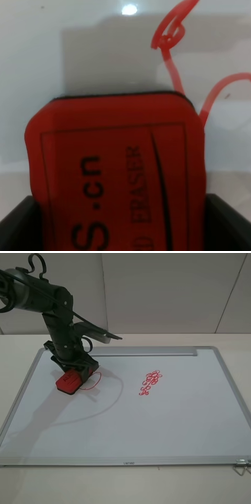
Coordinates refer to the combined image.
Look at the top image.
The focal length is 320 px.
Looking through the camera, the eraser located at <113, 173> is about four inches away.
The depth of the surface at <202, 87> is four inches.
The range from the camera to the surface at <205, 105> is five inches.
